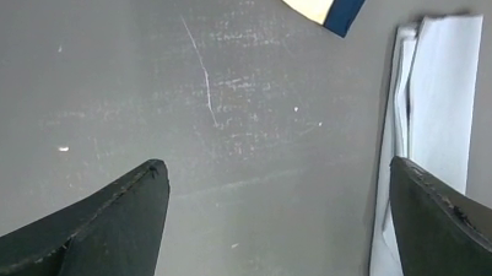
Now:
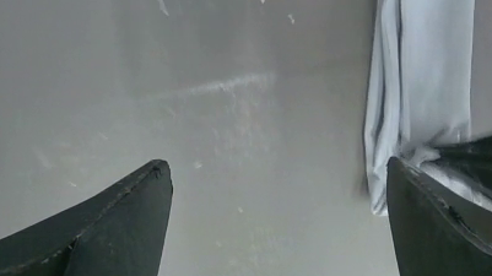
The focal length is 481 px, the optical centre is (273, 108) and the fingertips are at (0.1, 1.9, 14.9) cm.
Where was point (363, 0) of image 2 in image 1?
[378, 101]
